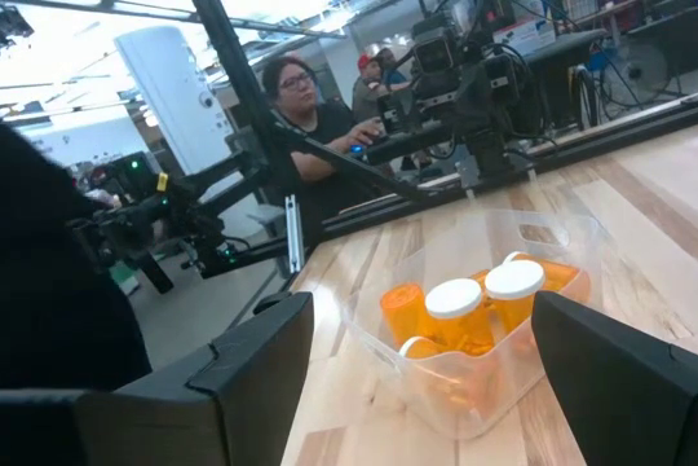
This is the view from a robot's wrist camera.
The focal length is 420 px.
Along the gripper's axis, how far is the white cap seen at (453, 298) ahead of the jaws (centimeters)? Looks like 18.7 centimeters.
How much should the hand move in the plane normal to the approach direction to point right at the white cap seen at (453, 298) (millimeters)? Move 40 millimeters to the right and 100 millimeters down.
